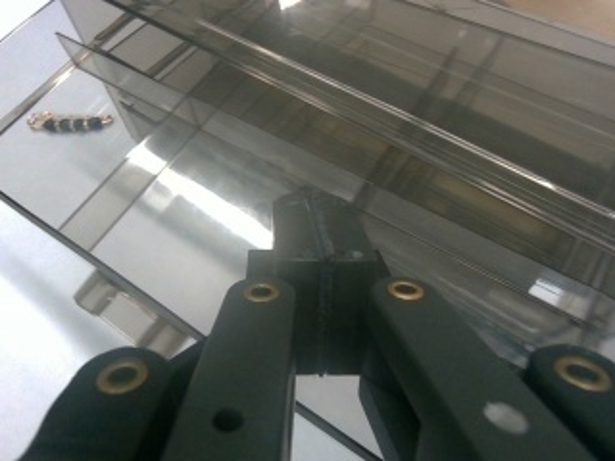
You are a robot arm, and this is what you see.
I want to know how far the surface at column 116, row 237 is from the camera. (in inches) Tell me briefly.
The surface at column 116, row 237 has a depth from the camera of 8.5in.

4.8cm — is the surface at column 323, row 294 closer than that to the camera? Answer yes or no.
No.

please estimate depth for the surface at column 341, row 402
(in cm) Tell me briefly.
The camera is separated from the surface at column 341, row 402 by 17.8cm.

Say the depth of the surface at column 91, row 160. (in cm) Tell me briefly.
The estimated depth of the surface at column 91, row 160 from the camera is 24.1cm.

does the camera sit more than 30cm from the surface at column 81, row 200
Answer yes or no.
No.

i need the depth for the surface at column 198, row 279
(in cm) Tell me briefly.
The camera sees the surface at column 198, row 279 at a depth of 20.5cm.

